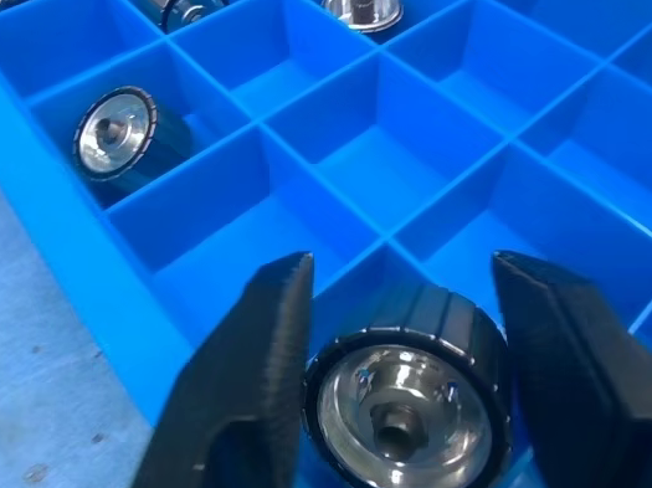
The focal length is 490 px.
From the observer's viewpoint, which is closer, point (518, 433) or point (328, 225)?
point (518, 433)

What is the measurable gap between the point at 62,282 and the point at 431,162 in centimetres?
12.5

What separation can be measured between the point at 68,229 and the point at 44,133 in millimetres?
40

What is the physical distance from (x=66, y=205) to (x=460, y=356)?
0.318ft

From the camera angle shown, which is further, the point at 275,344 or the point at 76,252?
the point at 76,252

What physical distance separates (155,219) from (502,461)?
4.61 inches

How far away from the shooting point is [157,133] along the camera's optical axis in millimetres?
163

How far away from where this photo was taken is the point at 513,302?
9.3 centimetres

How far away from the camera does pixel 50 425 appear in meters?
0.147

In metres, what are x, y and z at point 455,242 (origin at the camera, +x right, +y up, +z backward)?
(0.043, 0.000, -0.162)

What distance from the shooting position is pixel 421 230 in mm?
141

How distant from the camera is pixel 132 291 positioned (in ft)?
0.348

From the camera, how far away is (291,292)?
3.48 inches

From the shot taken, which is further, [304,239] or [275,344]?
[304,239]

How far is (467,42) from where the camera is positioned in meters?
0.198

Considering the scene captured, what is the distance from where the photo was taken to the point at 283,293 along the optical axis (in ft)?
0.285

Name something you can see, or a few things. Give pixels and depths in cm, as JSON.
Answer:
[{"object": "roller", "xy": [406, 395], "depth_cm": 8.2}]

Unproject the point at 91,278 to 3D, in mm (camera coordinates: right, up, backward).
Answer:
(-52, -8, -109)
